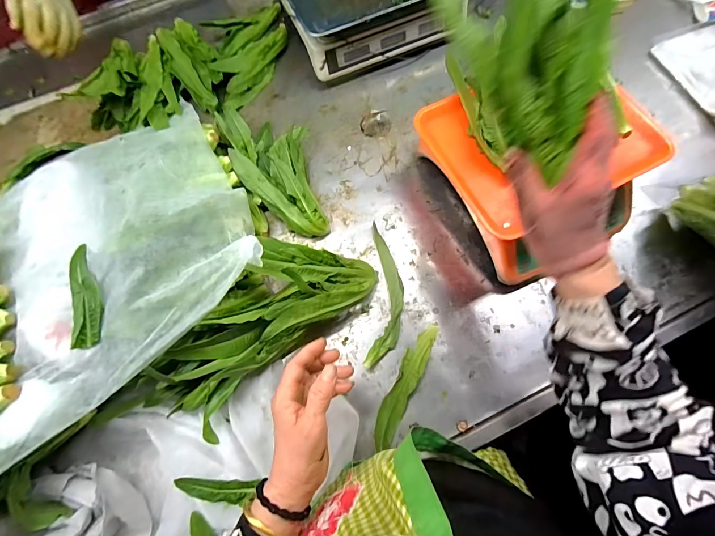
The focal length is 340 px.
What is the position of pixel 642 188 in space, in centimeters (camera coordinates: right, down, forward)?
(48.7, -13.5, 57.2)

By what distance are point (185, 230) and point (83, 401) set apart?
230mm

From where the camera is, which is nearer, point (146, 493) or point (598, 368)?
point (598, 368)

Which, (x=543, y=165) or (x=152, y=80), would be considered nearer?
(x=543, y=165)

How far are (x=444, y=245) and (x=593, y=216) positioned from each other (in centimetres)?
28.3

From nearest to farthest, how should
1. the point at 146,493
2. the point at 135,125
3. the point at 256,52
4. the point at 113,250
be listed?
the point at 113,250, the point at 146,493, the point at 135,125, the point at 256,52

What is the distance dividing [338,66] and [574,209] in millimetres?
517

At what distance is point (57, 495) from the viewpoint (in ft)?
1.402

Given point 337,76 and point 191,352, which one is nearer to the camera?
point 191,352

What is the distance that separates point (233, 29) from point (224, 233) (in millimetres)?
486

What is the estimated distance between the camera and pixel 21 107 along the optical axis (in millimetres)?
674

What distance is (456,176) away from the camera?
46.5 centimetres

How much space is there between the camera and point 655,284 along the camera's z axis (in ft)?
1.733

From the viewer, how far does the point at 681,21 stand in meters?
0.681

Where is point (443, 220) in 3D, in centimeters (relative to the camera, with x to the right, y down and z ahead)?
(14.7, -8.2, 57.4)

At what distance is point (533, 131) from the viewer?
0.955 ft

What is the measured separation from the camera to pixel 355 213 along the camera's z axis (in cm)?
58.0

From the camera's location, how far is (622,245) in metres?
0.553

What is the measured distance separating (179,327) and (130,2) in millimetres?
767

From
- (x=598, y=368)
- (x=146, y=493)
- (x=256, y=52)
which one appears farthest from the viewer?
(x=256, y=52)

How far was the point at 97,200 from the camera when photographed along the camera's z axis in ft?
1.552

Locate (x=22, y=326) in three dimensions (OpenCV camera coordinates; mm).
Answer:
(-407, 71, 407)

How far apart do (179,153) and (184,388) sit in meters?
0.350
